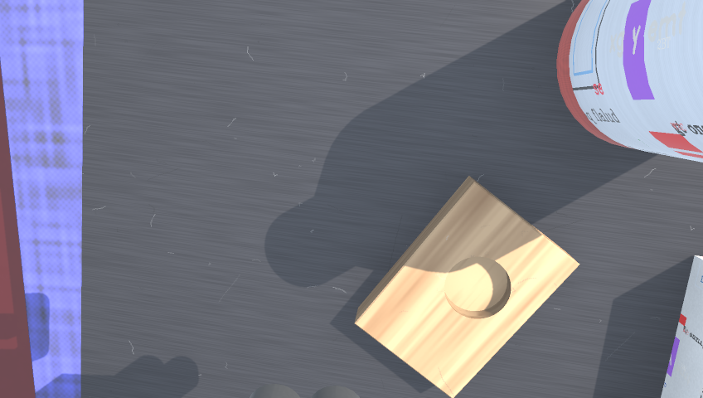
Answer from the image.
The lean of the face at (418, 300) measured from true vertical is 90°.
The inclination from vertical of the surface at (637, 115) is 0°.
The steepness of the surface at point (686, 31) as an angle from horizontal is 90°.
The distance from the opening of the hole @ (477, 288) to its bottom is 0.007 meters.
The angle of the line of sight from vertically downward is 12°.
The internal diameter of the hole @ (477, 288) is 0.025 meters.
